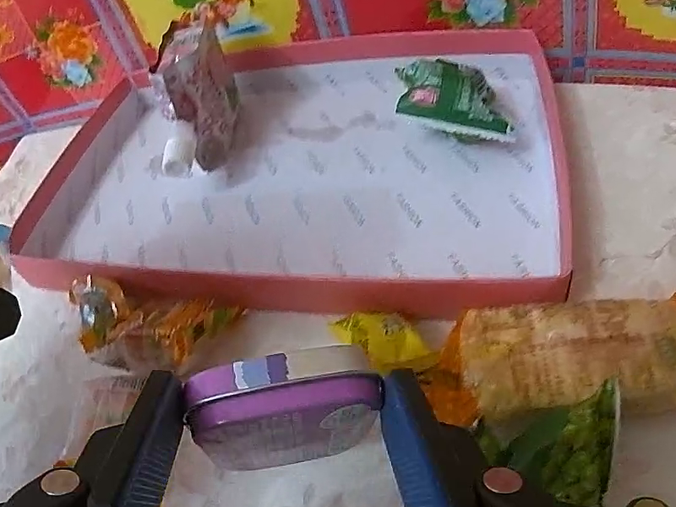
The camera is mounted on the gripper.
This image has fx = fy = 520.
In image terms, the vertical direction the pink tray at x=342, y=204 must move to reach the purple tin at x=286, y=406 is down.
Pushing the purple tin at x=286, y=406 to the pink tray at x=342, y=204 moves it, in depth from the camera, farther
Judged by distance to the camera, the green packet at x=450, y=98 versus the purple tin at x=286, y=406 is farther.
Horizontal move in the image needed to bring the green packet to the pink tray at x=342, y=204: left.
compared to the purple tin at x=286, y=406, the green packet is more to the right in this shot.
